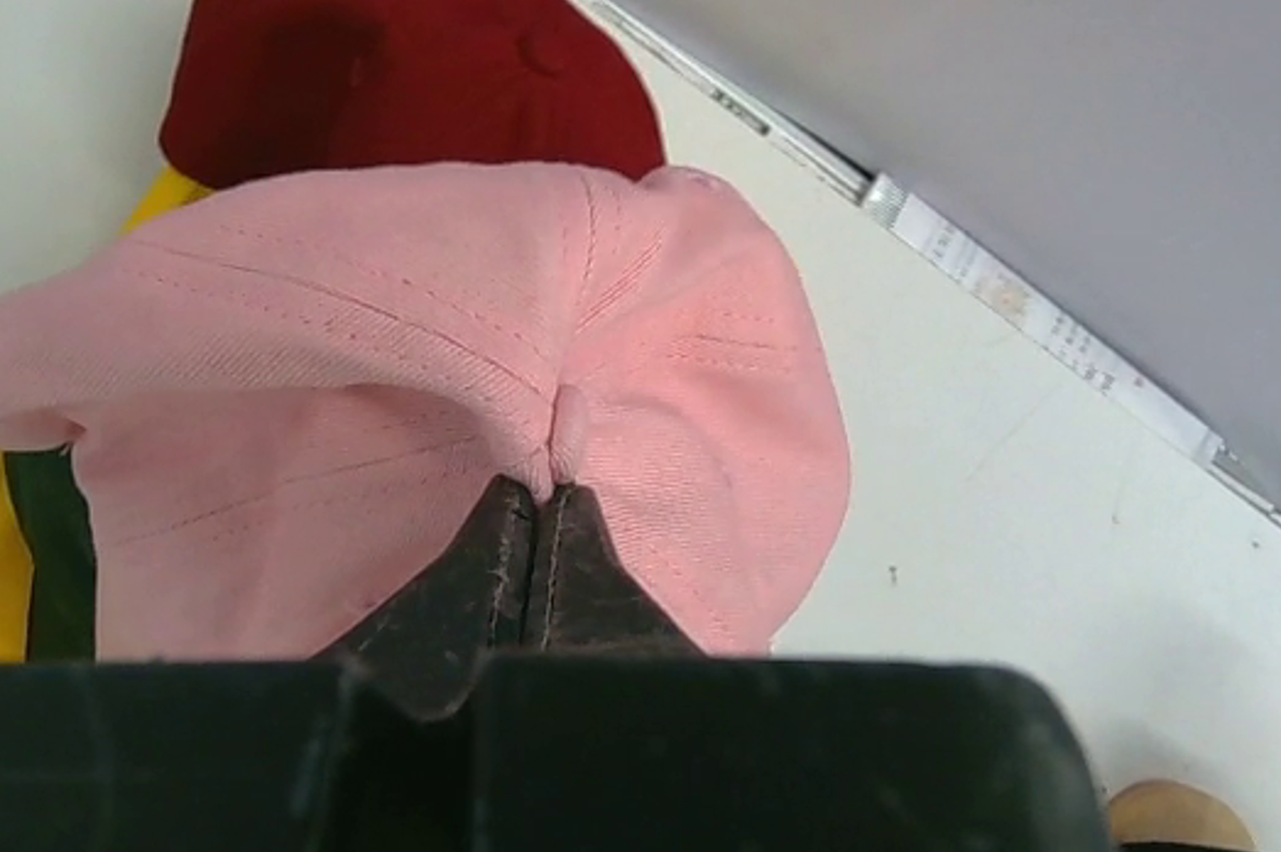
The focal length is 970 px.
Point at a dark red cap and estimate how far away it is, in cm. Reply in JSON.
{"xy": [344, 45], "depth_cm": 29.4}
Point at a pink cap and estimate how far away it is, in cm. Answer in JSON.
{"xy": [290, 380], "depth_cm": 14.2}
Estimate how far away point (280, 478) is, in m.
0.160
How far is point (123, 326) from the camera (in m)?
0.143
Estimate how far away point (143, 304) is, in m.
0.142
